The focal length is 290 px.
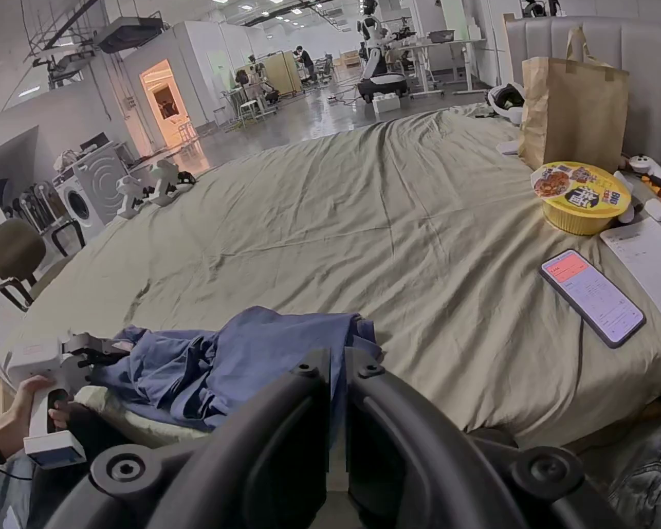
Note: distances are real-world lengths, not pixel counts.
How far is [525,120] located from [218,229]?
2.476ft

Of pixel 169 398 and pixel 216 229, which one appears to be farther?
pixel 216 229

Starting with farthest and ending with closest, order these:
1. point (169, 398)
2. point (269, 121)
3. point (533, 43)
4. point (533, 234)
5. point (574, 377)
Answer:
1. point (269, 121)
2. point (533, 43)
3. point (533, 234)
4. point (169, 398)
5. point (574, 377)

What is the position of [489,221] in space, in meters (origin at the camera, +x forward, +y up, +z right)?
(0.448, 0.068, 0.271)

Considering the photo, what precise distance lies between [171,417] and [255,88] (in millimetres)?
6639

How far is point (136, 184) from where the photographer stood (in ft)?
3.66

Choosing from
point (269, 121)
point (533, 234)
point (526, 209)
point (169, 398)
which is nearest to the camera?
point (169, 398)

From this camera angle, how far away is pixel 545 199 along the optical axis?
365 mm

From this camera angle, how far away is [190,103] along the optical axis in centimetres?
592.1

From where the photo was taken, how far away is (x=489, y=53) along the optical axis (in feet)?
8.62

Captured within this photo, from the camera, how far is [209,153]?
4215 millimetres

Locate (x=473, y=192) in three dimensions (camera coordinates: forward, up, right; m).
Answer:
(0.523, 0.139, 0.285)

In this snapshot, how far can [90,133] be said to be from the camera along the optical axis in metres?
4.97

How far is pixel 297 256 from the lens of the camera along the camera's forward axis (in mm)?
520

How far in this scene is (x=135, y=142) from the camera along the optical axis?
6009 mm

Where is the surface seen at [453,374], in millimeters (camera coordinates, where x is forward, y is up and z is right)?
(282, -120, 129)

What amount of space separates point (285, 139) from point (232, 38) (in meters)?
4.89

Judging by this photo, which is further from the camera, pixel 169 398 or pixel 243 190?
pixel 243 190

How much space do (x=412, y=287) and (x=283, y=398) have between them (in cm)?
34.2

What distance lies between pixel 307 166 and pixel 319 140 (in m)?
0.28

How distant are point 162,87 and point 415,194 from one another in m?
8.04

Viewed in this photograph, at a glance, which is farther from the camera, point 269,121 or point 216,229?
point 269,121

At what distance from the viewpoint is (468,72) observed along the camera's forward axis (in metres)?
3.09
